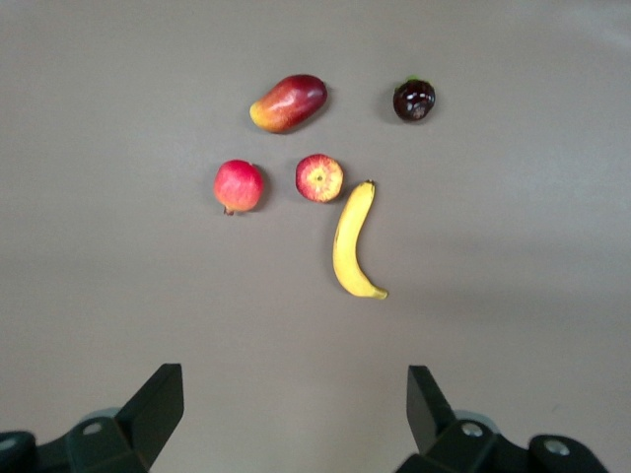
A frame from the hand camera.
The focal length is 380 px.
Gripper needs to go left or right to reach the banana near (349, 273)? right
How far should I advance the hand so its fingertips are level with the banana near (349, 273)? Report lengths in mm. 438 millimeters
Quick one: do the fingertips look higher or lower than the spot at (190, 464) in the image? higher
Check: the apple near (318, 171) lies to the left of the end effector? no
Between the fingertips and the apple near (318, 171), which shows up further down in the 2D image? the fingertips
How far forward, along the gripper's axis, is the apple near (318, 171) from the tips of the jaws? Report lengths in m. 0.408 meters
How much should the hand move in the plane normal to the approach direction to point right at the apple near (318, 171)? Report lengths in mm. right by 10 millimeters, up by 128 millimeters
